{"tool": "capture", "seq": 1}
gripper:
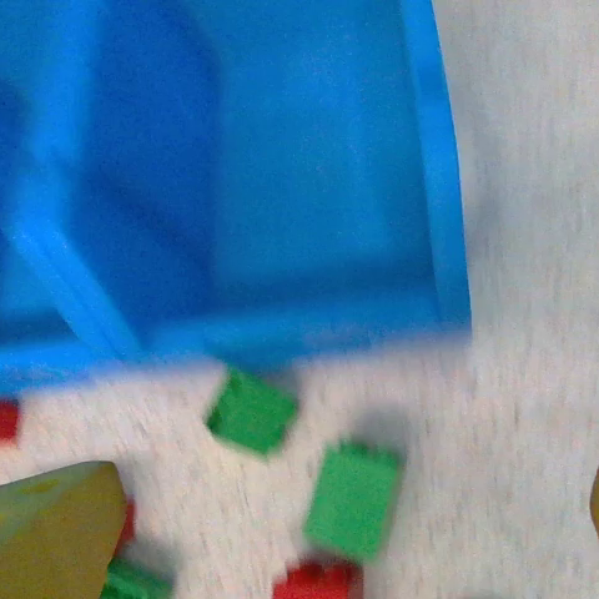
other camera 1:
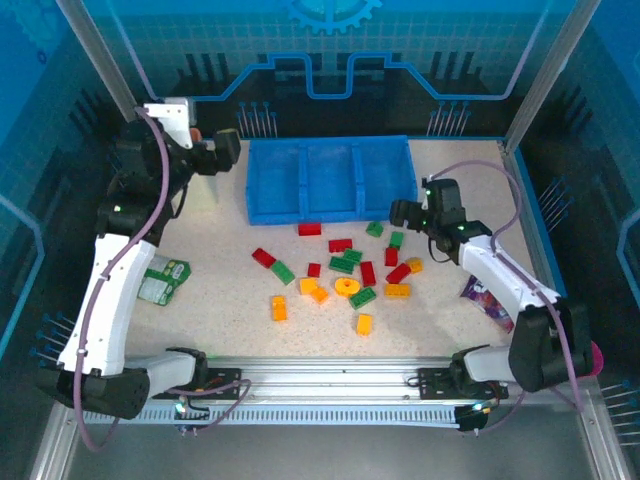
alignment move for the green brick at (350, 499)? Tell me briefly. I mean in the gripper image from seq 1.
Correction is 0 cm left and 9 cm down.

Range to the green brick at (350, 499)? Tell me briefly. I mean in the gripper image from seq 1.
Roughly 20 cm from the viewpoint.

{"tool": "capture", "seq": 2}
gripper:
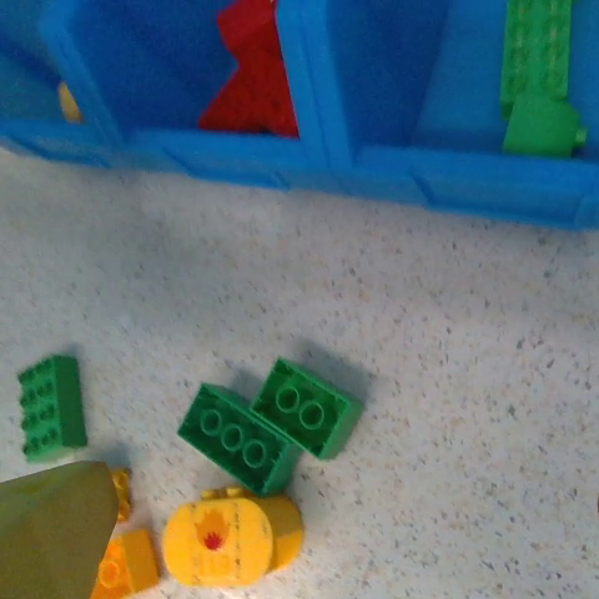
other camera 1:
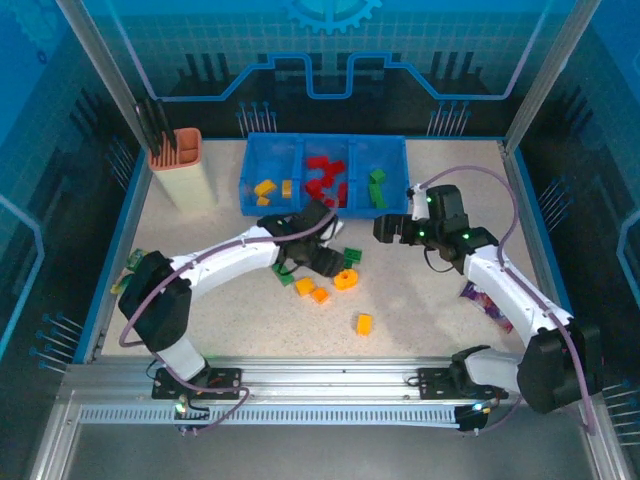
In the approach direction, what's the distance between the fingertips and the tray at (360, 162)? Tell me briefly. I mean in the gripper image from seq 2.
The tray at (360, 162): 16 cm.

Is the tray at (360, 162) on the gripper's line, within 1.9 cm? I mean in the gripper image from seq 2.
No.

